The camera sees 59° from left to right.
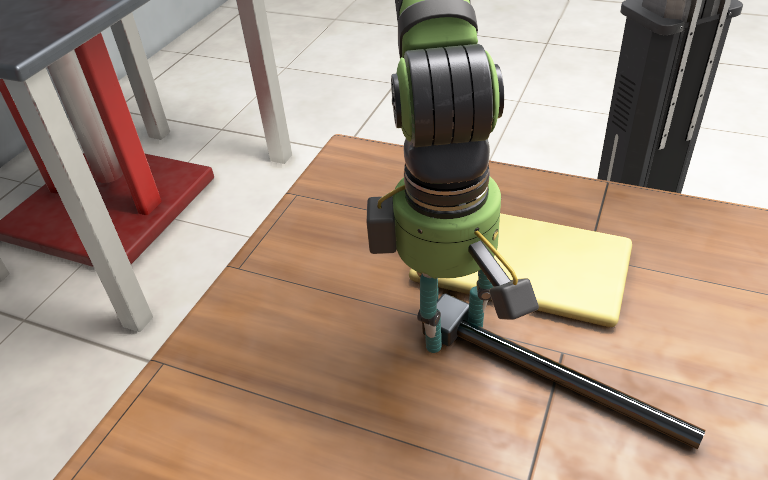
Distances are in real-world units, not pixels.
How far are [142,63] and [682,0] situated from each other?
185.4 cm

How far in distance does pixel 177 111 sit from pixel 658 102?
201.9 centimetres

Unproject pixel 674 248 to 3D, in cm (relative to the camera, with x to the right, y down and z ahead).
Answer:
(29.3, 0.9, 68.2)

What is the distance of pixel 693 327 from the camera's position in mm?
605

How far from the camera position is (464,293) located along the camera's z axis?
0.65m

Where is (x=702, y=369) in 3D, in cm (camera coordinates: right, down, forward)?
(26.9, 10.9, 57.0)

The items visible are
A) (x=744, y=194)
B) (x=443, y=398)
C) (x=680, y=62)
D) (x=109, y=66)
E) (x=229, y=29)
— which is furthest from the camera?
(x=229, y=29)

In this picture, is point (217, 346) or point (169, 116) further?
point (169, 116)

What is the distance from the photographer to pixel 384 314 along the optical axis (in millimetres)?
640

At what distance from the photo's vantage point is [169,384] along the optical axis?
1.949ft

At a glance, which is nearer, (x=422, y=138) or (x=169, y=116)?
(x=422, y=138)

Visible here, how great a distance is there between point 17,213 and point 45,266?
0.25m

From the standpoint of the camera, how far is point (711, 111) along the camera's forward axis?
240.5cm

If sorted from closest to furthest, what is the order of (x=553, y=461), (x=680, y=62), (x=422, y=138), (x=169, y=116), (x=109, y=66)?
(x=422, y=138) < (x=553, y=461) < (x=680, y=62) < (x=109, y=66) < (x=169, y=116)

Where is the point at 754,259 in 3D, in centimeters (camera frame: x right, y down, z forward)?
(36.4, 1.9, 66.3)

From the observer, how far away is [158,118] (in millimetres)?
2452

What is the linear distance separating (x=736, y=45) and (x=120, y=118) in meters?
2.39

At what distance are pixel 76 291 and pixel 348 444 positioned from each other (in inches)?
63.79

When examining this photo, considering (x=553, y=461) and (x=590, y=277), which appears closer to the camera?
(x=553, y=461)

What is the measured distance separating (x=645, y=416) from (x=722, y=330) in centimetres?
13.5

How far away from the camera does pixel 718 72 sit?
2606 mm

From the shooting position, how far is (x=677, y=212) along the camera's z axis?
0.72 metres

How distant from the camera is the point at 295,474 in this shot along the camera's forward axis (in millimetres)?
522
